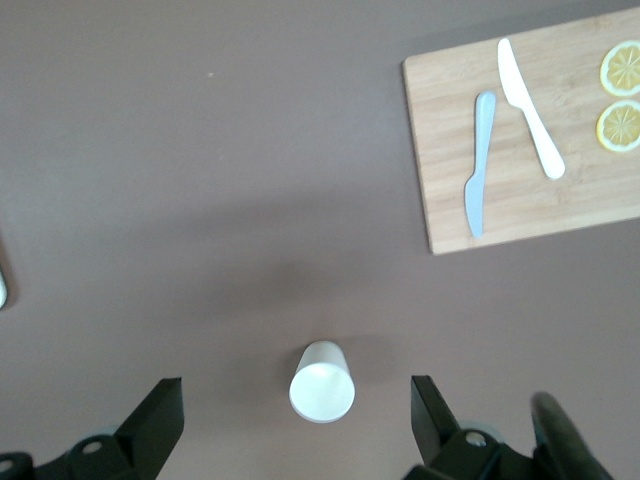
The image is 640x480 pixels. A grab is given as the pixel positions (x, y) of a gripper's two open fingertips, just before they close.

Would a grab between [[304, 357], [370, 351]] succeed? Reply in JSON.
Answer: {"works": false, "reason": "finger_hits_object"}

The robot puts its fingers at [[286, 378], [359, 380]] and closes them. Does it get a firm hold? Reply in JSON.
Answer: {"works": true}

